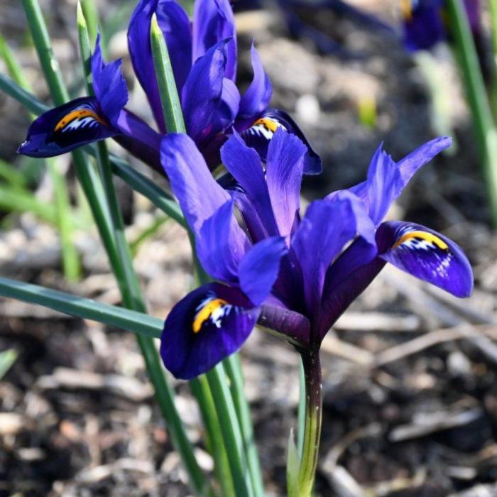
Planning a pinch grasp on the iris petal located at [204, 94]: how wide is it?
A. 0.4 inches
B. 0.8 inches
A

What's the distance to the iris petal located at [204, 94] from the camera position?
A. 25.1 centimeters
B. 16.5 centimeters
A

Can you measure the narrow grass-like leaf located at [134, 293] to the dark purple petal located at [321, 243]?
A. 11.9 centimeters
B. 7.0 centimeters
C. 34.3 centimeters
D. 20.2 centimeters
B

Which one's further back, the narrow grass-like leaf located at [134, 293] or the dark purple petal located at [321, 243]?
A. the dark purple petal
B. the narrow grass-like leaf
B

